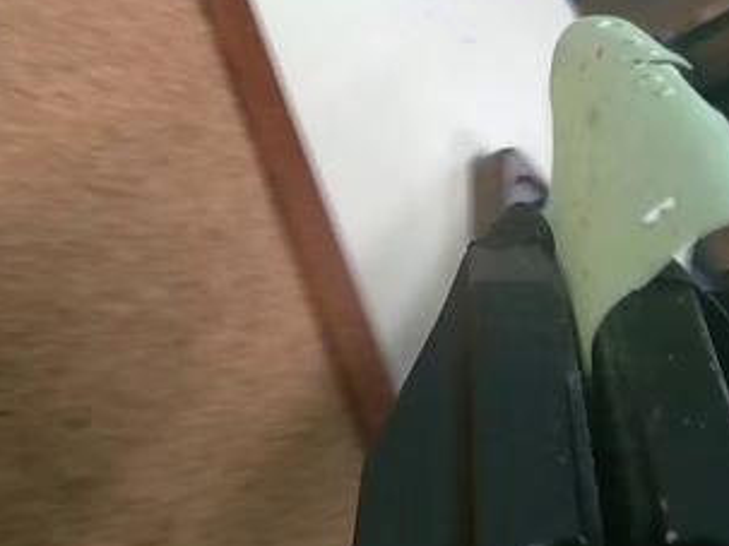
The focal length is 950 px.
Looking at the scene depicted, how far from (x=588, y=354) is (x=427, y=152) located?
0.26 m

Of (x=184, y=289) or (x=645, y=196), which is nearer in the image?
(x=645, y=196)

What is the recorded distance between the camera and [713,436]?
0.202 feet

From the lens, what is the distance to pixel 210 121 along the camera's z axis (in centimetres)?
20.8

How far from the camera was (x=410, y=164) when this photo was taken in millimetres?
310

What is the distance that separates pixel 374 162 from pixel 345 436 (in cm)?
10.9

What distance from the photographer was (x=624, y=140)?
0.262 feet

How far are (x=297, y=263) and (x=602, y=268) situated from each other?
14.3 centimetres

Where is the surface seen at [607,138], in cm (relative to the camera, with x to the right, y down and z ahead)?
(2.2, -1.2, 8.2)

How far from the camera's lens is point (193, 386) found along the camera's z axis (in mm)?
173

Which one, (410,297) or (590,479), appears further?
(410,297)

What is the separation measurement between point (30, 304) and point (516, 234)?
0.09 metres

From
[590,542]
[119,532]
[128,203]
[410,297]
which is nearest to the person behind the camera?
[590,542]

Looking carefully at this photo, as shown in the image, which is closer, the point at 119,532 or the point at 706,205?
the point at 706,205

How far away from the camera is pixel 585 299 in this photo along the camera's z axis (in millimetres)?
74

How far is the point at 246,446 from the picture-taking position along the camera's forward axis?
178mm

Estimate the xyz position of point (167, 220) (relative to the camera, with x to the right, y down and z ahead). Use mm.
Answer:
(-36, -10, 183)

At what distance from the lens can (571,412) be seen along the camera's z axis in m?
0.07

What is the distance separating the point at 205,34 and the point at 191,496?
0.352 ft

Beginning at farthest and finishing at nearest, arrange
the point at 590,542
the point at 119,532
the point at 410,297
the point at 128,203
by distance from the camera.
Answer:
the point at 410,297, the point at 128,203, the point at 119,532, the point at 590,542

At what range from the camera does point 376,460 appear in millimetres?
66

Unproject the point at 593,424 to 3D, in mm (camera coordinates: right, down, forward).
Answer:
(16, 11, 68)

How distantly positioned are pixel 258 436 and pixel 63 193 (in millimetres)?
56
